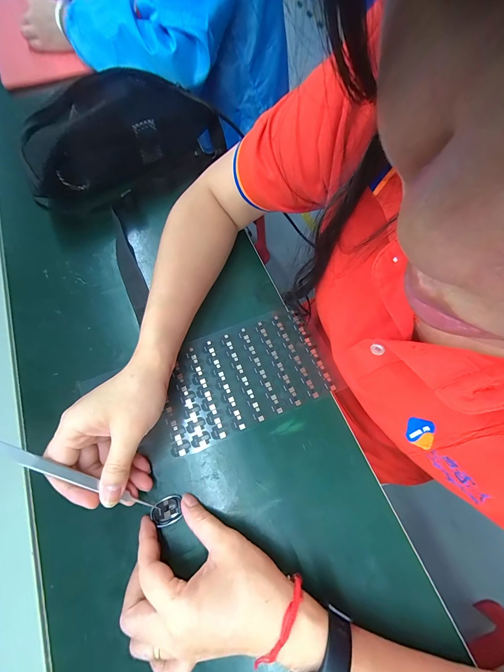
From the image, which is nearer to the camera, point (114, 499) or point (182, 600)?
point (182, 600)

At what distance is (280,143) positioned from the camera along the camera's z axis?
246mm

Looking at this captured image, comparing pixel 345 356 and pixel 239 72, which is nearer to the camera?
pixel 345 356

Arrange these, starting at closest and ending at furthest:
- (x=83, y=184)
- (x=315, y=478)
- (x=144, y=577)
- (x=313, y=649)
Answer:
(x=313, y=649) < (x=144, y=577) < (x=315, y=478) < (x=83, y=184)

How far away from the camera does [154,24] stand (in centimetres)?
46.4

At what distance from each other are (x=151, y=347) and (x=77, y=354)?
4.88 inches

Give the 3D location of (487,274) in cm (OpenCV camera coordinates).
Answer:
(6.7, -1.7, 8.3)

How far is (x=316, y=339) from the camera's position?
0.322 m

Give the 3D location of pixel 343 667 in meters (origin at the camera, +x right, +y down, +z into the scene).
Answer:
(0.056, 0.203, 0.166)

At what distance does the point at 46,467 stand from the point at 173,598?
0.127m

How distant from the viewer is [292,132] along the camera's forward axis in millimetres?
240

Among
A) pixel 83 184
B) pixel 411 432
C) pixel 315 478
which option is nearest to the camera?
pixel 411 432

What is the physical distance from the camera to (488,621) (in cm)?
75.2

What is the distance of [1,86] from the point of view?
485 mm

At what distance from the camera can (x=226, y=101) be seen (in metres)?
0.631

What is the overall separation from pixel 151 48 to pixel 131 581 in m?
0.701

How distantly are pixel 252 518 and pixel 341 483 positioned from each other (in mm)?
91

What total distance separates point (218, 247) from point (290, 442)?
224mm

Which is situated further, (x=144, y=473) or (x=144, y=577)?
(x=144, y=473)

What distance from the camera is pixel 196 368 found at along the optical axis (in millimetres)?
305

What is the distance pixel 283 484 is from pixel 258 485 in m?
0.024

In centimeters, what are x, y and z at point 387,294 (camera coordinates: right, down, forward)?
(9.5, -2.8, 20.2)

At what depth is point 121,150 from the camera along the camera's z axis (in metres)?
0.387
